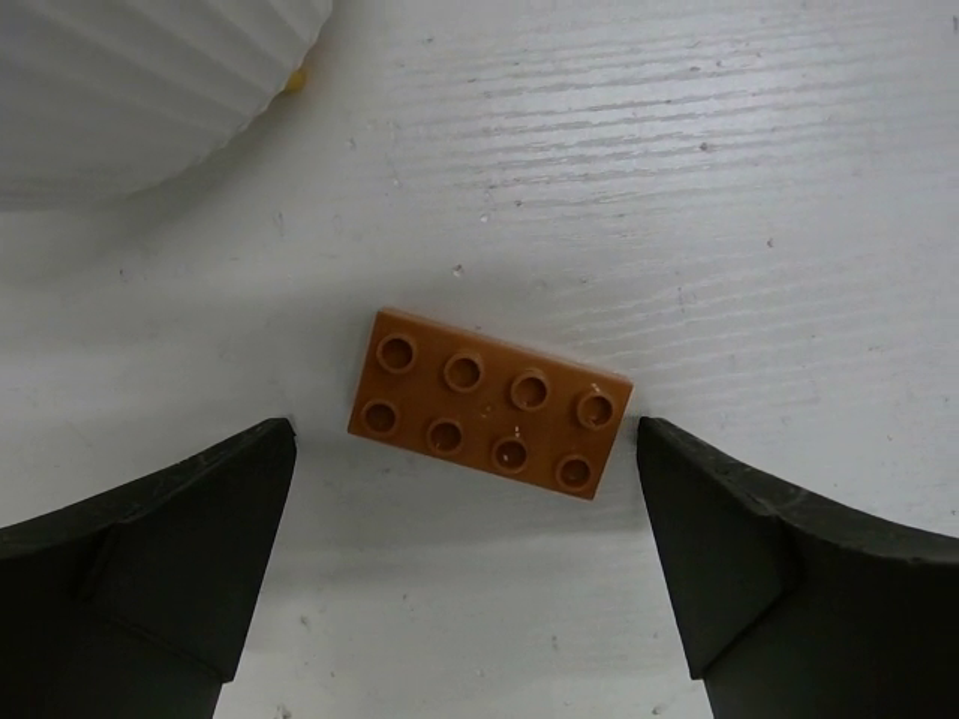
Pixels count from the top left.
Would the round white ribbed dish seen at (122, 90) mostly fit inside a crop of the image's left half?
yes
From the camera's own point of view, is the round white ribbed dish seen at (122, 90) toward its right or left?
left
